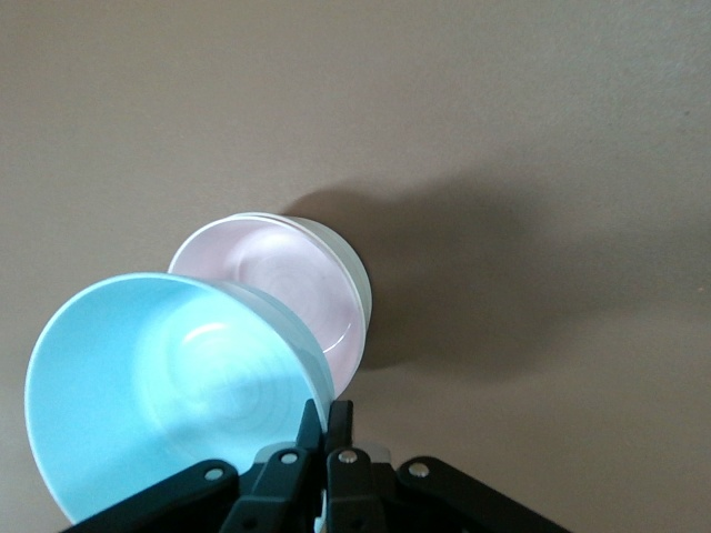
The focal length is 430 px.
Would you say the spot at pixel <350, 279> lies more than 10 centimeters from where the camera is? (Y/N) Y.
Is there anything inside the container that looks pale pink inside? No, it looks empty.
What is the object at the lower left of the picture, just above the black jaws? It is a light blue cup.
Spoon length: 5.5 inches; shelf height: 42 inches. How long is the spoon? The spoon is 5.5 inches long.
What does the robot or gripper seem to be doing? It seems to be gripping a cup by its rim, perhaps to stack it with another or move it.
